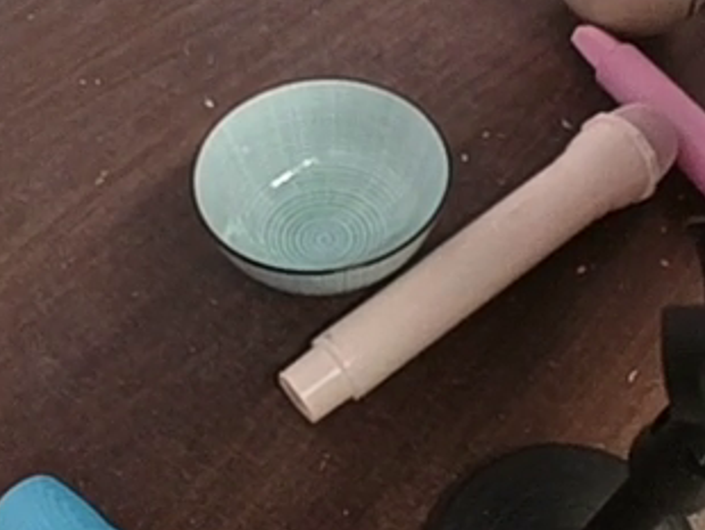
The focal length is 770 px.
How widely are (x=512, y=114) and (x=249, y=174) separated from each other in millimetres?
162

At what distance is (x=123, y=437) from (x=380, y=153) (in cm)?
17.5

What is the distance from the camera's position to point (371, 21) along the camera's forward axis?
477mm

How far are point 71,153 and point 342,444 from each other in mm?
232

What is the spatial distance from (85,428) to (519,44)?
0.34 meters

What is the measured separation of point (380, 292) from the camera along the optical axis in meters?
0.33

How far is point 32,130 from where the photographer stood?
1.409ft

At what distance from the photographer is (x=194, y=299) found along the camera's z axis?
0.36 meters

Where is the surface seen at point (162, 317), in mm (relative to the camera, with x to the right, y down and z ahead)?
(-89, 24, 353)

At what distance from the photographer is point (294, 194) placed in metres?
0.36

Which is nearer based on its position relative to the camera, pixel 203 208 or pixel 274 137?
pixel 203 208

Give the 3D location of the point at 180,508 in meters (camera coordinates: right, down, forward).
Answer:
(-0.072, 0.099, 0.300)

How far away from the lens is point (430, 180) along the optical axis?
0.33 meters

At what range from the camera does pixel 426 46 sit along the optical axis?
461 millimetres

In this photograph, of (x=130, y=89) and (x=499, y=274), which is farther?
(x=130, y=89)

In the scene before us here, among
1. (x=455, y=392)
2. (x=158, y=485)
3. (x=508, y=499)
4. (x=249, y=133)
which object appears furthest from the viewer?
(x=249, y=133)

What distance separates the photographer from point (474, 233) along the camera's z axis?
0.34 m

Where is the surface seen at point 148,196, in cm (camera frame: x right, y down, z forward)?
(-10.8, -3.6, 39.6)

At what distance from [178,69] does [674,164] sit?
11.80 inches

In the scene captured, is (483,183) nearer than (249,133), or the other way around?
(249,133)

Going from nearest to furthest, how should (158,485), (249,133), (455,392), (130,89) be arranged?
(158,485)
(455,392)
(249,133)
(130,89)

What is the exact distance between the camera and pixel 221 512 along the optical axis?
29.9 centimetres

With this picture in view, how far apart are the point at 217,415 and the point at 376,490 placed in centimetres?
7.6
